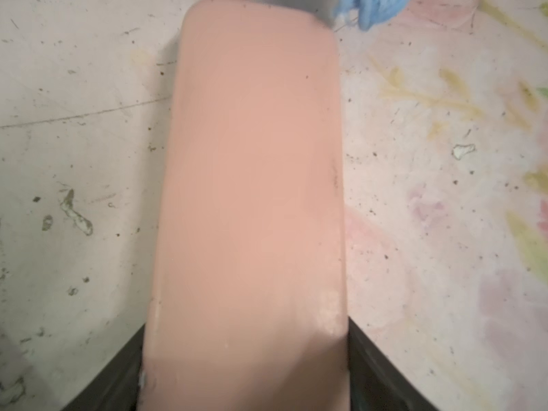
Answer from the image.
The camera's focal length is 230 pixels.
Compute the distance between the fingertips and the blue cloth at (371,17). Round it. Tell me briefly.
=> About 0.16 metres straight-line.
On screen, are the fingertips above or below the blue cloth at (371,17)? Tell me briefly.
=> In the shot, the fingertips are below the blue cloth at (371,17).
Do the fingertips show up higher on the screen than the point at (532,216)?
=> No.
